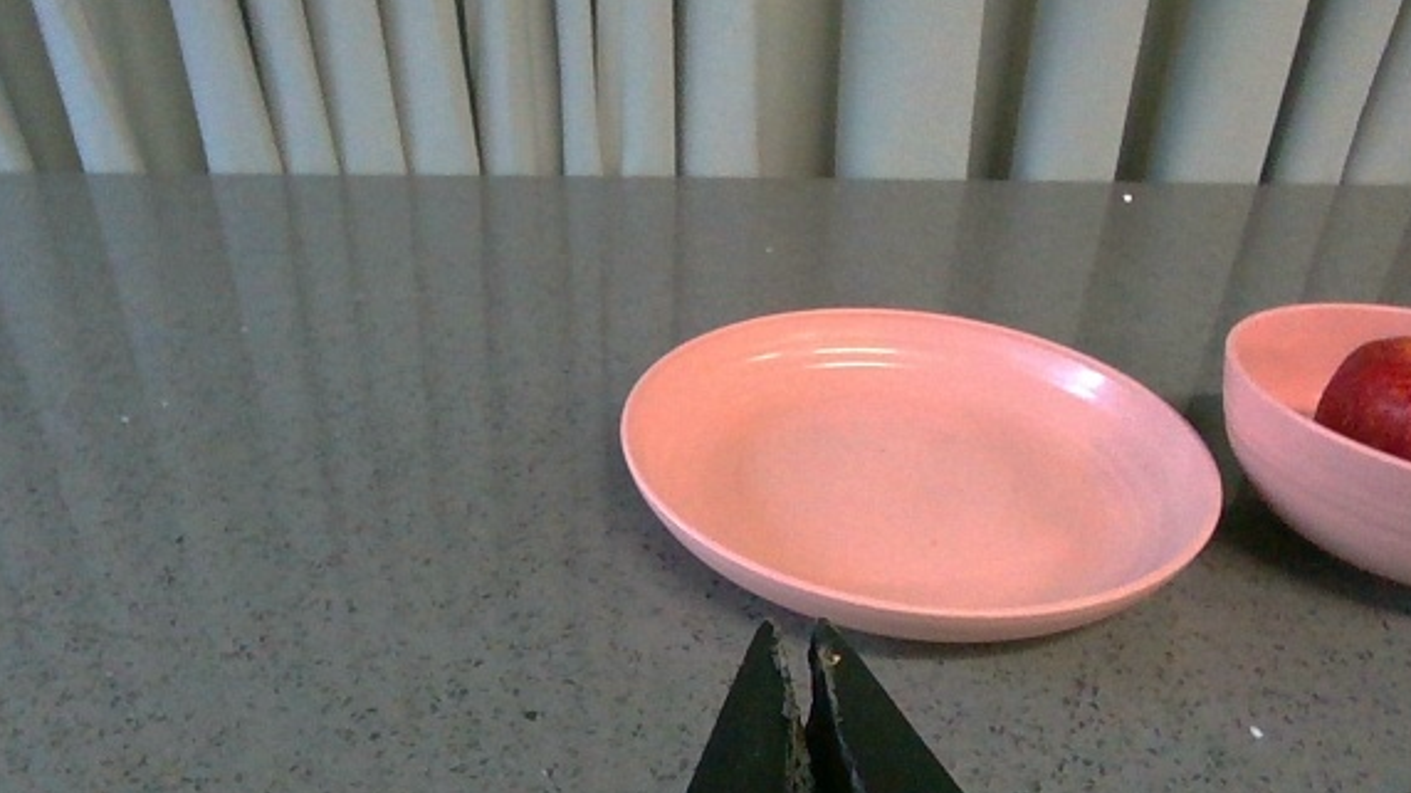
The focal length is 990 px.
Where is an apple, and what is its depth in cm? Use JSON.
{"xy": [1404, 394], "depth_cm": 28.8}
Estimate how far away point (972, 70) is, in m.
0.675
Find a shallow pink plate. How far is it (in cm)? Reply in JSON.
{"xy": [898, 473], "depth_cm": 35.0}
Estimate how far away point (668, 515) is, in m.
0.283
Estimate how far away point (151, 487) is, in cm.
34.8
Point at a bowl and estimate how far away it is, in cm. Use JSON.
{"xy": [1397, 517], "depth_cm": 26.5}
